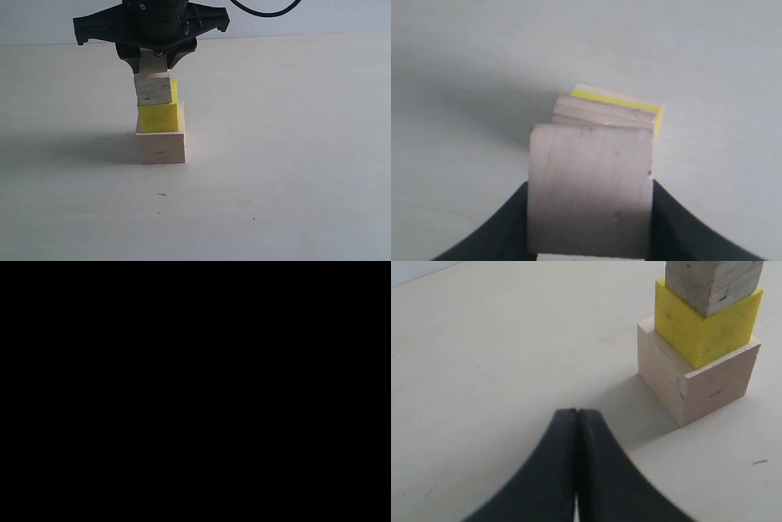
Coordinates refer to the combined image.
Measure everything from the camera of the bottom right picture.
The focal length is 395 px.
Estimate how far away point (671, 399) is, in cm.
38.4
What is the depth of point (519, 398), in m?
0.44
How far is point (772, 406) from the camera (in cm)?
39.6
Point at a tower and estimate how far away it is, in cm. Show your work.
Location: (699, 319)
Edges: (660, 279), (758, 310)
Span in the image = √((758 − 660)² + (310 − 279)²) = 103 px
Physical span ≈ 8.2 cm
Distance = focal length × physical span ÷ span in the image = 395 × 8.2 ÷ 103 = 31.4 cm
